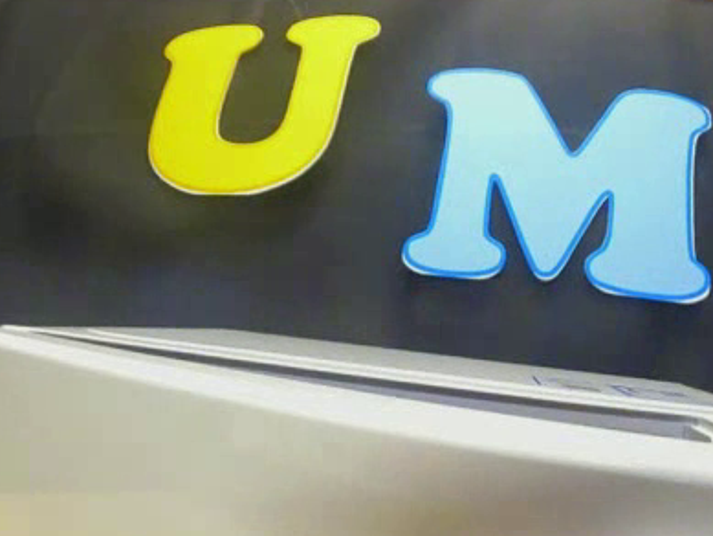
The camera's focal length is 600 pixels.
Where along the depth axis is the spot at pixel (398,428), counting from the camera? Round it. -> 13 cm
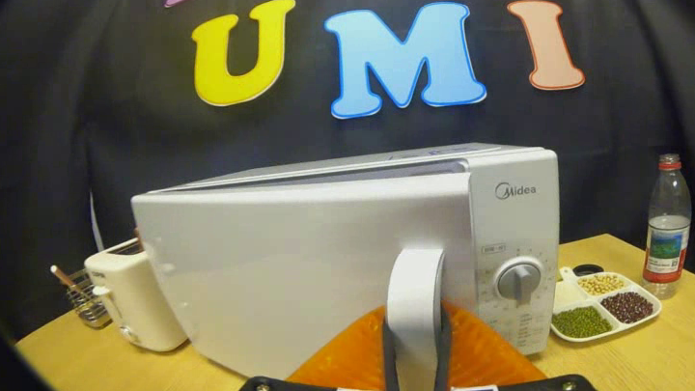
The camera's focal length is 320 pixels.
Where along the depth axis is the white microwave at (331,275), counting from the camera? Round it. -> 15 cm
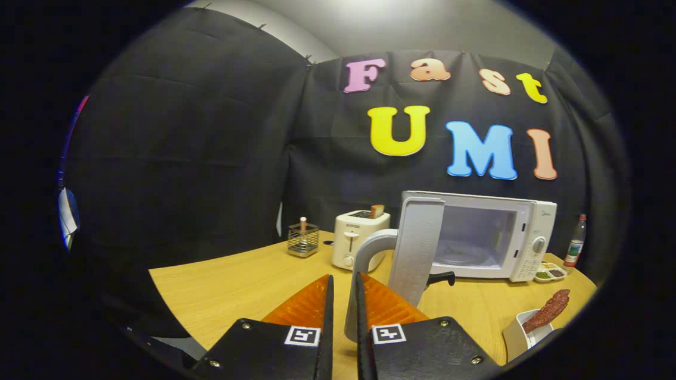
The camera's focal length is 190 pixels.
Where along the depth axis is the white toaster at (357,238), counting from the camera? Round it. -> 43 cm
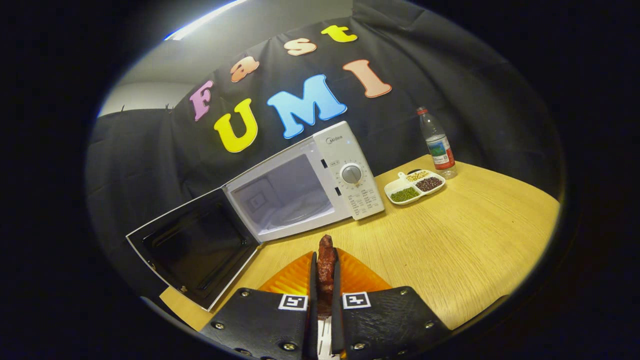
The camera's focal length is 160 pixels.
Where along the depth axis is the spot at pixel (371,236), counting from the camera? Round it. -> 27 cm
